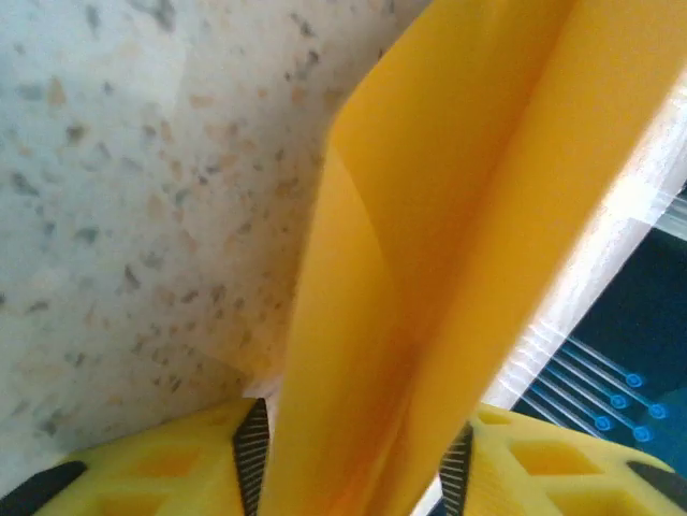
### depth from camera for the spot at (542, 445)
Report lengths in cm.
7.0 centimetres.

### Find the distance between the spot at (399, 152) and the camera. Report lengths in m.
0.074 metres.

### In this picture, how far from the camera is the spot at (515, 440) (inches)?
2.7 inches.

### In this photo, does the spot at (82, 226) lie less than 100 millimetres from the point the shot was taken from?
Yes.

